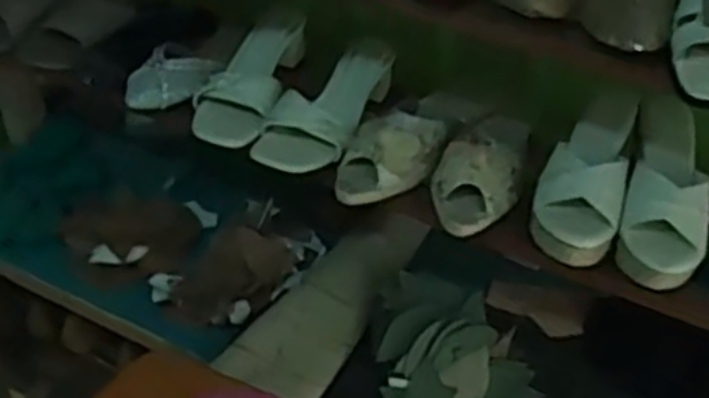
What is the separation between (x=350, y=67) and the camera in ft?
3.38

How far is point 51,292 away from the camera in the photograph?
46.58 inches

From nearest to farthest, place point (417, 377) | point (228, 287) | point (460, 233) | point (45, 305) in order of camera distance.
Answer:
1. point (460, 233)
2. point (417, 377)
3. point (228, 287)
4. point (45, 305)

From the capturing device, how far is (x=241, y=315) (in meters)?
1.13

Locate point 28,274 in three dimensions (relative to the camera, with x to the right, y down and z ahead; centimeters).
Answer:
(-42.8, 10.0, 116.0)

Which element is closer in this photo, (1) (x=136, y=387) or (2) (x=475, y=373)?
(1) (x=136, y=387)

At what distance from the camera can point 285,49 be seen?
1114 mm

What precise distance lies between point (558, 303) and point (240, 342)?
0.42 meters

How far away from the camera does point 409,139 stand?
3.041ft

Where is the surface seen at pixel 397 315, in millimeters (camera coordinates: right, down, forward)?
(50, 135, 1042)

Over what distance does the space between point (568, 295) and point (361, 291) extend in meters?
0.28

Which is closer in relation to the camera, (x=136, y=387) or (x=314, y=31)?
(x=136, y=387)

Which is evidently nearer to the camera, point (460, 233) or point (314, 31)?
point (460, 233)

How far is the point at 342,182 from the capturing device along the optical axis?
93.7 centimetres

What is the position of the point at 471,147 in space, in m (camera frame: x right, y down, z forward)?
(0.121, -0.054, 0.935)

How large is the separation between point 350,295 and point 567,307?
297 millimetres

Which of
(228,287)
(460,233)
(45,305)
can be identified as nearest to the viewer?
(460,233)

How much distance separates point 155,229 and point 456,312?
0.46 m

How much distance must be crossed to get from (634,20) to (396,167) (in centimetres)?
29.8

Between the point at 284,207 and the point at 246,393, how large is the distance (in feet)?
1.31

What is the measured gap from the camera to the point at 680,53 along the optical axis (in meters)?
0.74

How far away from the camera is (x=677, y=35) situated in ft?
2.44

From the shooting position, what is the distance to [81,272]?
1.18 m
